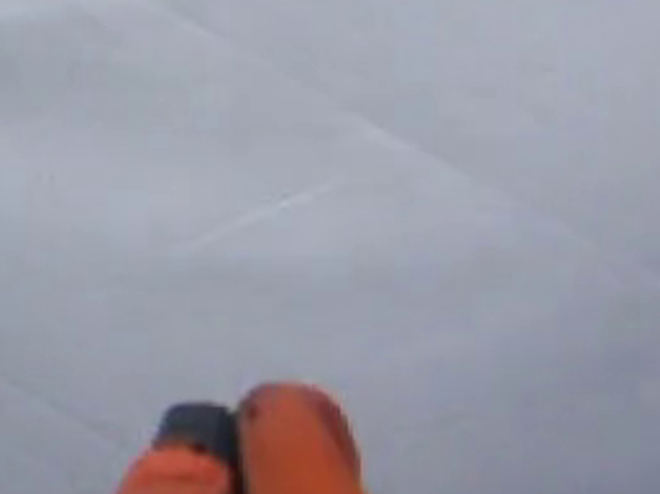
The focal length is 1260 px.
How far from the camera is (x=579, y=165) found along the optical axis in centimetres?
68.2

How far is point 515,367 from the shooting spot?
2.331ft

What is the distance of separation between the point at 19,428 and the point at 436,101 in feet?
1.034

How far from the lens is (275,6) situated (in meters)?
0.685

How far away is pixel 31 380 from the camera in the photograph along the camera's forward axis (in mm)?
746

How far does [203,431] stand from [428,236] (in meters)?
0.595

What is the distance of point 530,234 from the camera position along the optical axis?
69.3cm

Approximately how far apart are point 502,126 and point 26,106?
0.271 meters

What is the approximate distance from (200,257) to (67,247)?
79 mm

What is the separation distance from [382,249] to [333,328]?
0.054m

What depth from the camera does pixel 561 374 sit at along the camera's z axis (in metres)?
0.708

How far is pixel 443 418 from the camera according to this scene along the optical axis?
2.369 ft

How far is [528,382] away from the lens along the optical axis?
71.2cm

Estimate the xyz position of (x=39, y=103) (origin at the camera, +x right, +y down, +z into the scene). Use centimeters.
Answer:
(-16.8, -8.3, 71.6)

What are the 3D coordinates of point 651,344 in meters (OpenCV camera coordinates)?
(0.170, 0.051, 0.698)

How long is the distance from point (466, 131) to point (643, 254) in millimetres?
112

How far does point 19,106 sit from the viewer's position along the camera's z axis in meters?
0.718

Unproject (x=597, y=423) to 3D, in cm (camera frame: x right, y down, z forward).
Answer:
(14.4, 9.5, 71.2)
